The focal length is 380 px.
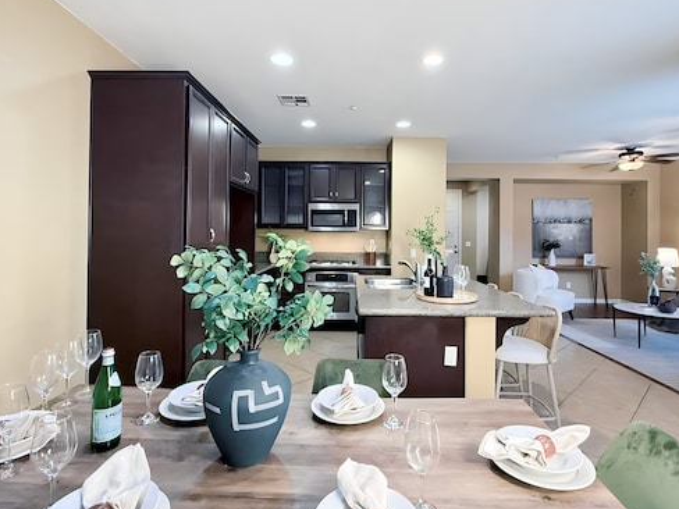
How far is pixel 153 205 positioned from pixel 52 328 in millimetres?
955

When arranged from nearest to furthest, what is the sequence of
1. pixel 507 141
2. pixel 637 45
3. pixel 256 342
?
pixel 256 342 < pixel 637 45 < pixel 507 141

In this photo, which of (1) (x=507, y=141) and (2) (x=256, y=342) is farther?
(1) (x=507, y=141)

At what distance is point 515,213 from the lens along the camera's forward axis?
7.70 metres

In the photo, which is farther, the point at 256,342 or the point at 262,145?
the point at 262,145

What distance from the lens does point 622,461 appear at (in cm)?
107

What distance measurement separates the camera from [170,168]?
2.63m

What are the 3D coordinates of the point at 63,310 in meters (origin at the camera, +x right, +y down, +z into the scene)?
(-1.72, 0.35, 2.42)

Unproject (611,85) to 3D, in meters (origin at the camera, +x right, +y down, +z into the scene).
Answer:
(2.39, -1.49, 3.21)

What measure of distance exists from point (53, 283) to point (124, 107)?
4.03 ft

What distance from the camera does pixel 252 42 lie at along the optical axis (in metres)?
2.62

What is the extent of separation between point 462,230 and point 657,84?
5.51 metres

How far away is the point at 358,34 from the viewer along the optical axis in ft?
8.12

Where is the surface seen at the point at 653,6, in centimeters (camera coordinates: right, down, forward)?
(182, -144, 210)

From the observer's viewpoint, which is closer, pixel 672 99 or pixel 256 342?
pixel 256 342

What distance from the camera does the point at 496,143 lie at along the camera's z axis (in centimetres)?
535

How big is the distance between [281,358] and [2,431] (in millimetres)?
3436

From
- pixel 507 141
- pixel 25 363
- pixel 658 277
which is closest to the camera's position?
pixel 25 363

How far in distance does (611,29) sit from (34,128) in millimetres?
3539

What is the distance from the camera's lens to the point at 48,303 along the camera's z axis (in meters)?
2.29

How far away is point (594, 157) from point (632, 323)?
2.75 meters

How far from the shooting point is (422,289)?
296cm

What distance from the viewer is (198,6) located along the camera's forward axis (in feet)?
7.28
